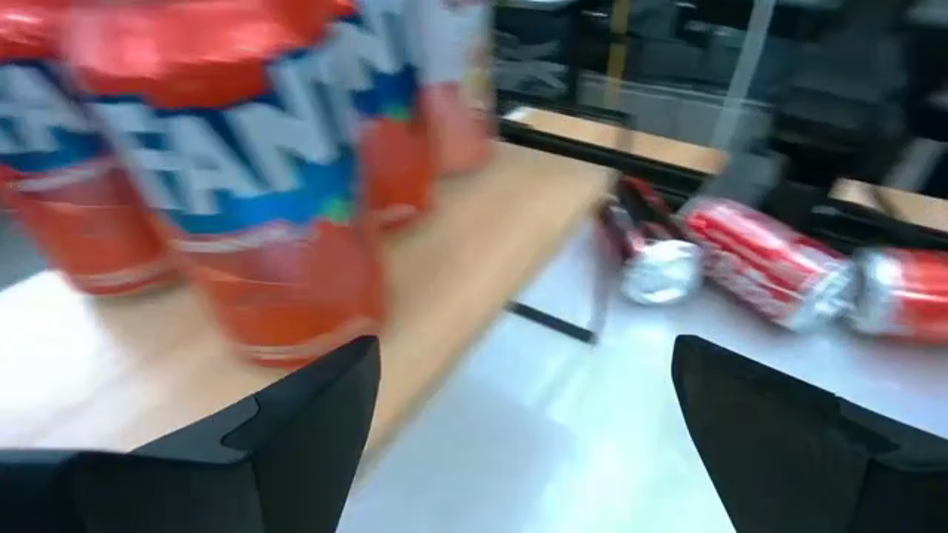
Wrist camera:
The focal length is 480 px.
larger camera distance the Fanta can @ 205,73 or the orange can @ 67,191 - the orange can
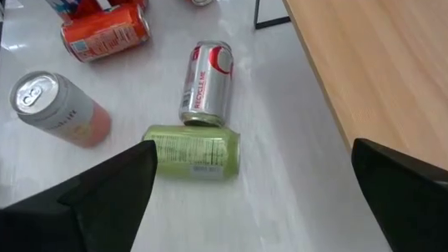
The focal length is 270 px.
larger camera distance the canned beverage @ 52,106 or the silver can @ 208,75 - the silver can
